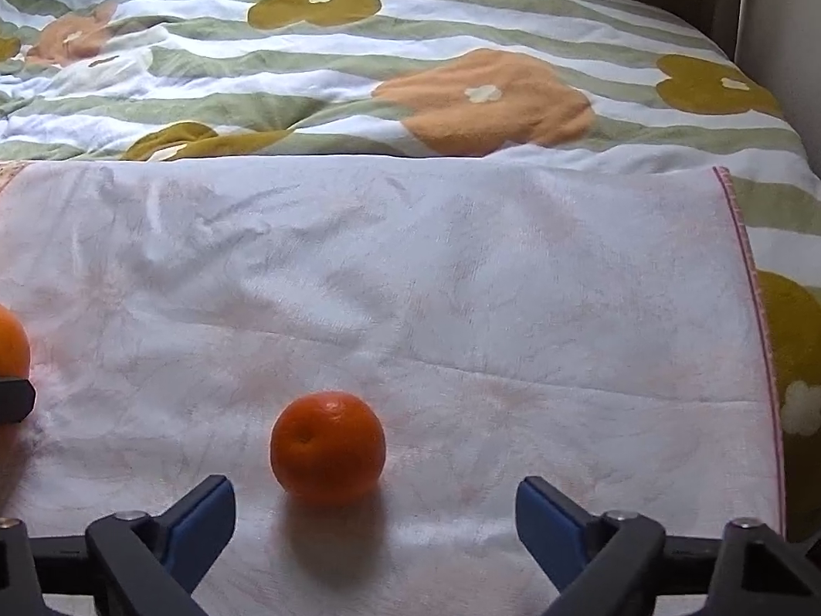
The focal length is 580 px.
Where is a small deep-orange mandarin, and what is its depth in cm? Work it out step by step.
Position in the image: (327, 444)
Edges: (324, 391), (331, 507)
Span in the image = sqrt((331 - 324)^2 + (507 - 391)^2) = 116 px
Actual span: about 3.6 cm
Depth = focal length * actual span / span in the image = 580 * 3.6 / 116 = 18.0 cm
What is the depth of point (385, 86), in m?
0.729
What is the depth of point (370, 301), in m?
0.236
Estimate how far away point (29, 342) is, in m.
0.237
